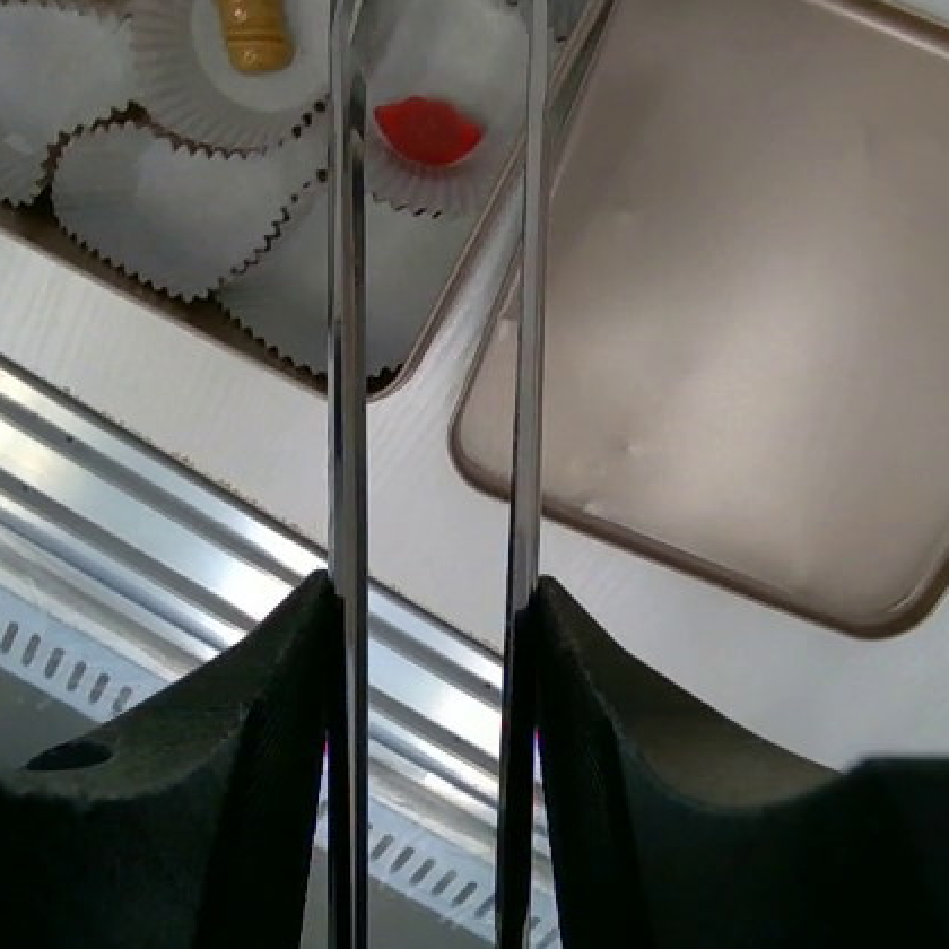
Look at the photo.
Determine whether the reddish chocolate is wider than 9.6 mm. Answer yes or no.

yes

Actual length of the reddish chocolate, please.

around 33 mm

